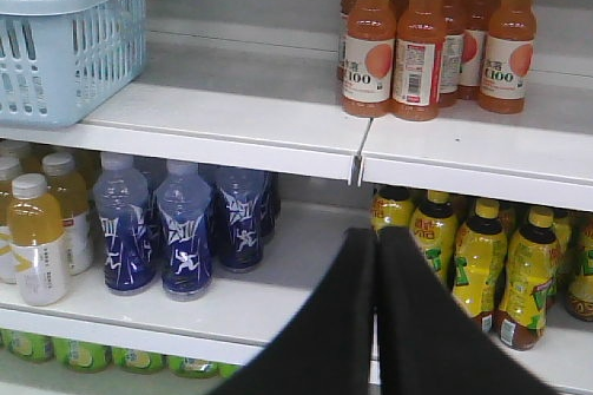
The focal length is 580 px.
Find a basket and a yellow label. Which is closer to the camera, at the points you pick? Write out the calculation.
Basket: at (72, 12), depth ≈ 61.0 cm
Yellow label: at (480, 254), depth ≈ 76.7 cm
Compare the depths: 61.0 < 76.7
Closer: basket
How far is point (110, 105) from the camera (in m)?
0.736
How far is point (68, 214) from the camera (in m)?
0.828
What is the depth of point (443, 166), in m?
0.656
